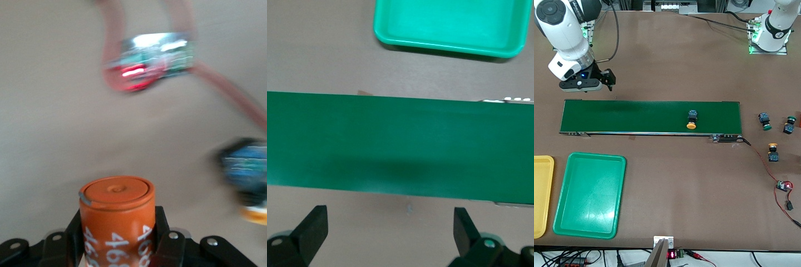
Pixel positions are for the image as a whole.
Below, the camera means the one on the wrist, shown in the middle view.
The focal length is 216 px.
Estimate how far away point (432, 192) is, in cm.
32.8
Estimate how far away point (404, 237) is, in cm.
41.0
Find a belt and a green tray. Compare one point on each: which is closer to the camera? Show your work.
Belt: at (389, 145), depth ≈ 32.7 cm
Green tray: at (450, 25), depth ≈ 37.5 cm
Comparison: 32.7 < 37.5
Closer to the camera: belt
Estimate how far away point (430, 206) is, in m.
0.403
